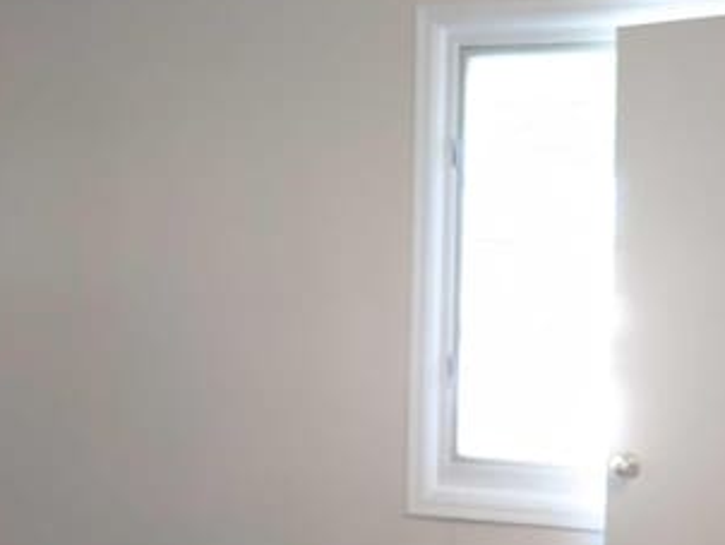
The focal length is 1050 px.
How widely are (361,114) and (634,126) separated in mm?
747

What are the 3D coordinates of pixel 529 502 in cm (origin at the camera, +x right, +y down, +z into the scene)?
(44, 61, 276)

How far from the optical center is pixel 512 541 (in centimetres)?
277

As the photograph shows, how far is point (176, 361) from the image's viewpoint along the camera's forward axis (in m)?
3.05

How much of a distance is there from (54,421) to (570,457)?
5.06 feet

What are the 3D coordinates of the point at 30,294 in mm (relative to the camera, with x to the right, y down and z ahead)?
(-1013, 67, 3183)

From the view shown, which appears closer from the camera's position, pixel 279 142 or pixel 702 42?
pixel 702 42

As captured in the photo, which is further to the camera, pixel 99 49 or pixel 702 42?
pixel 99 49

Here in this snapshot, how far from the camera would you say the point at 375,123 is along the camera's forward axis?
2.88 m

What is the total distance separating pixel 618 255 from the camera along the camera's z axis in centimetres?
257

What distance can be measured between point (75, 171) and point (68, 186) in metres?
0.05

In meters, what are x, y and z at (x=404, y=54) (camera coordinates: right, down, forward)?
(0.11, -0.59, 2.85)

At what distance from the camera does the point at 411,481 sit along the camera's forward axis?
284 cm

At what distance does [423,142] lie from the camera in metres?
2.84

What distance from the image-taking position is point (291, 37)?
295 cm

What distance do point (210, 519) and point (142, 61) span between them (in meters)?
1.35

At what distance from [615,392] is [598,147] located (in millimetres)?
652

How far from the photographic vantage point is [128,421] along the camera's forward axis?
3091 millimetres

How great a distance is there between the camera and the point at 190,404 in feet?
9.96

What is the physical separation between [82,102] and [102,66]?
122 mm
